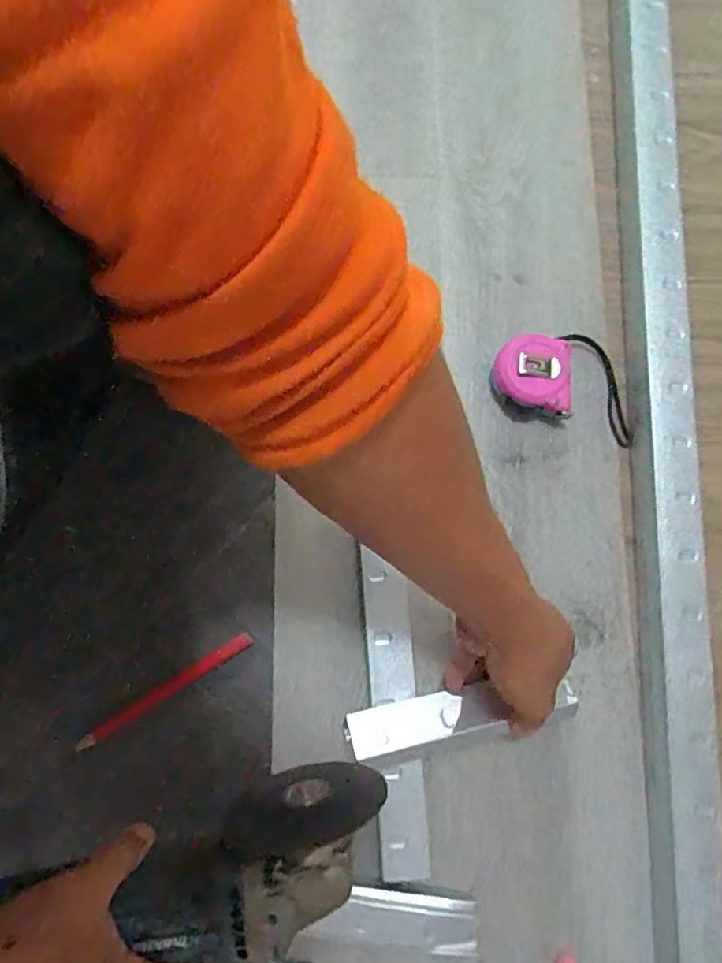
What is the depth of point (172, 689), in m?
0.468
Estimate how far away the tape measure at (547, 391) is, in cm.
50.7
